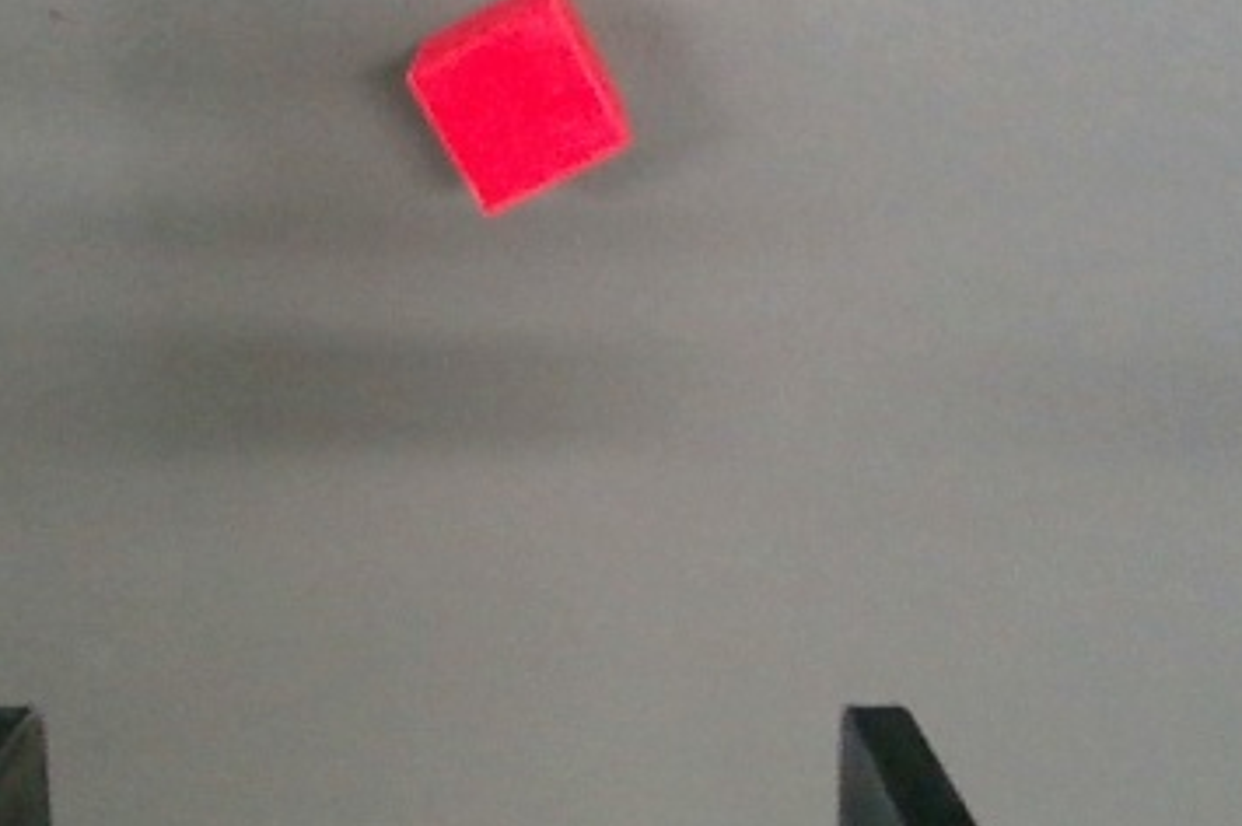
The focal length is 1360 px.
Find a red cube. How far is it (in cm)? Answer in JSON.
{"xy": [516, 96], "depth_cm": 28.6}
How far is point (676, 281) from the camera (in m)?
0.33
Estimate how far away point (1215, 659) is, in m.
0.37
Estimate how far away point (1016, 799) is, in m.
0.39
